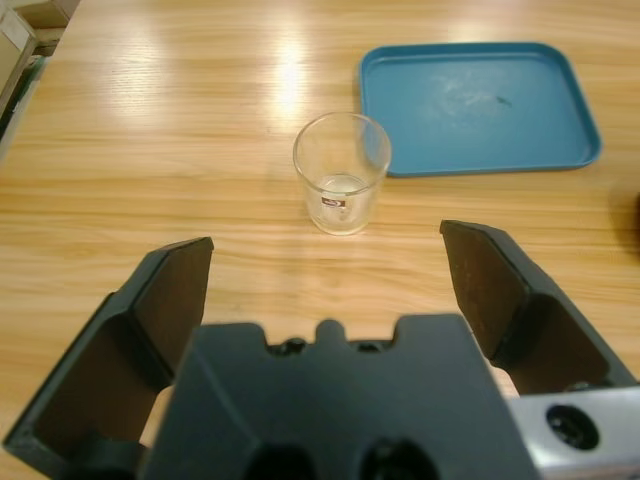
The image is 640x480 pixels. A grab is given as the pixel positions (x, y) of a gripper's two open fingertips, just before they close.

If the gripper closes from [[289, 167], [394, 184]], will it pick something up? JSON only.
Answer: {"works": true}

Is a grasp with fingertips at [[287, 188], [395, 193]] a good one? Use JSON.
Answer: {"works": true}

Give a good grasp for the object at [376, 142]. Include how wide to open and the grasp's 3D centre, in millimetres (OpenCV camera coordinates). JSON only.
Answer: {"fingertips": [[288, 173], [396, 172]], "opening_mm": 90, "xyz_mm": [13, -71, 246]}

